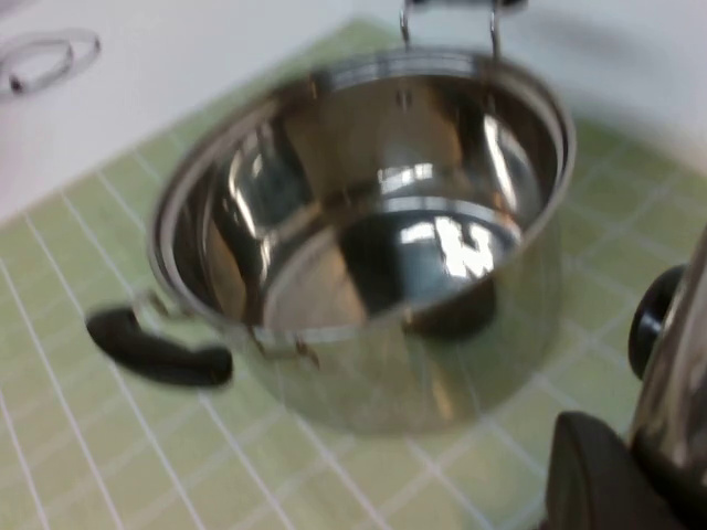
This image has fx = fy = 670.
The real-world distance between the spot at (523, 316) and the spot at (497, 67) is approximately 0.16 meters.
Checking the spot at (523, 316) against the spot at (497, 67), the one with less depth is the spot at (523, 316).
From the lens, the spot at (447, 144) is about 0.48 meters away.
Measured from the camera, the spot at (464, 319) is 0.32 meters away.
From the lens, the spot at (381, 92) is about 0.46 meters away.
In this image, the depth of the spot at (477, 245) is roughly 0.46 meters.
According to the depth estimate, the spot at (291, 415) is 0.41 meters from the camera.
